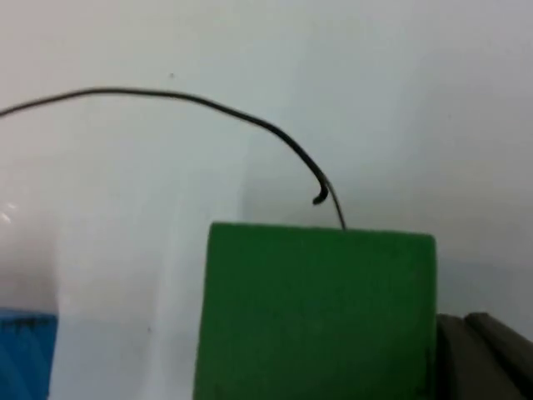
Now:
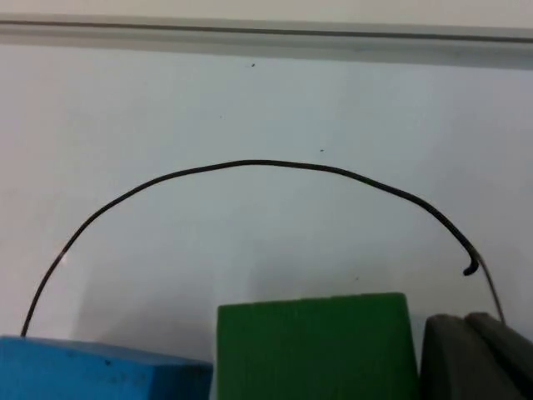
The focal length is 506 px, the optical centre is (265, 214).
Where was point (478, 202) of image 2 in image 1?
[329, 126]
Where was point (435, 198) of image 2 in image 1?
[286, 124]
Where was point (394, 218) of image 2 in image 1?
[245, 148]
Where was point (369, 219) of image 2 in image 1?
[219, 150]
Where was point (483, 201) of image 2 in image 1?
[334, 124]
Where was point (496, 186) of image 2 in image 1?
[348, 107]
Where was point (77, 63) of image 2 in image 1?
out of view
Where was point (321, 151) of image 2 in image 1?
[172, 76]
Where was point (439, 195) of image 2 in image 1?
[290, 120]
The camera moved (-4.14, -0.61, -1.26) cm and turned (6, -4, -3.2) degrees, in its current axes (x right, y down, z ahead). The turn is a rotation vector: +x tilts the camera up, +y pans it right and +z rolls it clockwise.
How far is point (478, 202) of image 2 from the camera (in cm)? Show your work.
Match in image 1: (329, 126)
Lens distortion: small
Without the rotation = (329, 126) rotated by (-6, 4, 3.2) degrees = (368, 184)
Disparity in x = 368 − 478 = -110 px
Pixels from centre = 368 − 265 = 103 px
Depth = (focal length × move right − pixels from centre × move ahead) / disparity = (506 × (-4.14) − 103 × (-1.26)) / (-110) = (-2094.84 − (-129.78)) / (-110) = -1965.06 / (-110) = 17.9 cm
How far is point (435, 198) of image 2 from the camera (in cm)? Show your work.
Match in image 1: (286, 124)
Lens distortion: small
Without the rotation = (286, 124) rotated by (-6, 4, 3.2) degrees = (325, 180)
Disparity in x = 325 − 435 = -110 px
Pixels from centre = 325 − 265 = 60 px
Depth = (focal length × move right − pixels from centre × move ahead) / disparity = (506 × (-4.14) − 60 × (-1.26)) / (-110) = (-2094.84 − (-75.6)) / (-110) = -2019.24 / (-110) = 18.4 cm
